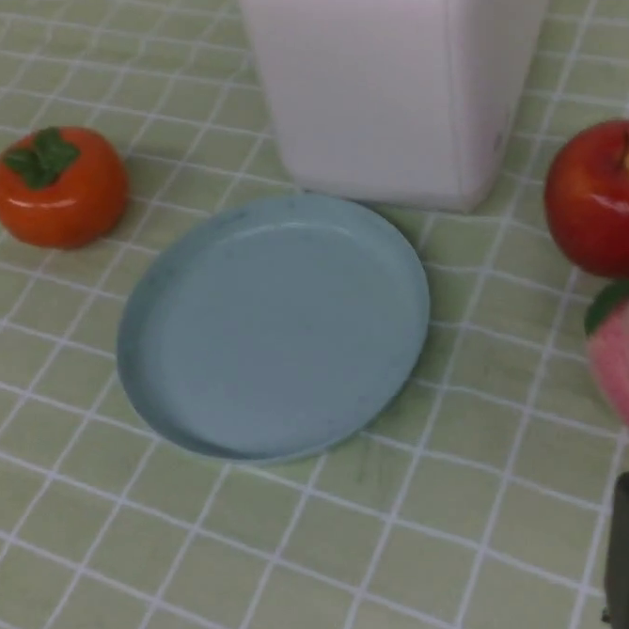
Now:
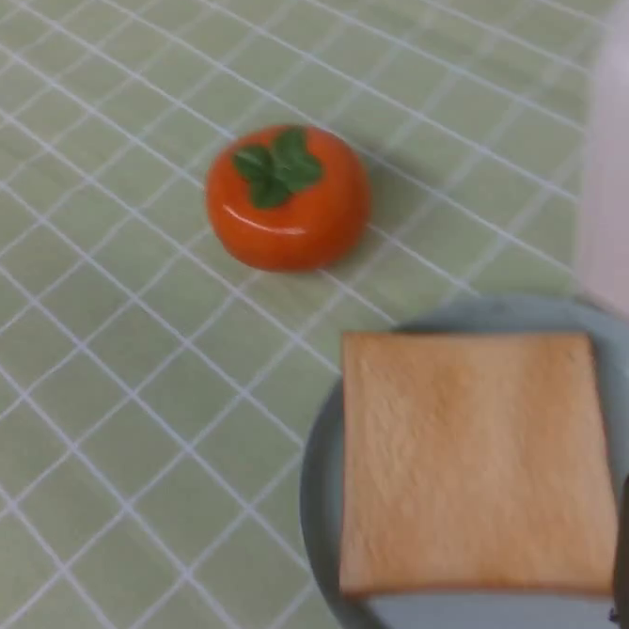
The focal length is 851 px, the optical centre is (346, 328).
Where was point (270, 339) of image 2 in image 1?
[74, 298]
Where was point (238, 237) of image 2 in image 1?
[24, 220]
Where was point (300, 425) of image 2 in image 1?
[111, 345]
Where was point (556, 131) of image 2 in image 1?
[258, 97]
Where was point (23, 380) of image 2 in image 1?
out of view
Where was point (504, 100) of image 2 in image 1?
[214, 87]
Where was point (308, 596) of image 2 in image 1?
[156, 447]
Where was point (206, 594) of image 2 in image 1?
[70, 482]
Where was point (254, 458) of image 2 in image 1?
[83, 380]
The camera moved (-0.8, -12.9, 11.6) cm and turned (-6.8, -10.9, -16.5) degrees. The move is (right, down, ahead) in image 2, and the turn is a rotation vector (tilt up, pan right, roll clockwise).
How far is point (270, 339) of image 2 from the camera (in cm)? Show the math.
Same point in image 1: (74, 298)
Lens distortion: small
With the camera's turn undone = (74, 298) rotated by (6.8, 10.9, 16.5) degrees = (273, 148)
Shift in y = 148 - 339 = -191 px
Pixels from centre = 148 - 328 = -180 px
Depth = (focal length * move down - pixels from centre * move ahead) / shift = (851 * (-12.9) - (-180) * 11.6) / (-191) = (-10977.9 - (-2088)) / (-191) = -8889.9 / (-191) = 46.5 cm
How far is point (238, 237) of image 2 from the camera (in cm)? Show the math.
Same point in image 1: (24, 220)
Lens distortion: small
With the camera's turn undone = (24, 220) rotated by (6.8, 10.9, 16.5) degrees = (247, 61)
Shift in y = 61 - 237 = -176 px
Pixels from centre = 61 - 328 = -267 px
Depth = (focal length * move down - pixels from centre * move ahead) / shift = (851 * (-12.9) - (-267) * 11.6) / (-176) = (-10977.9 - (-3097.2)) / (-176) = -7880.7 / (-176) = 44.8 cm
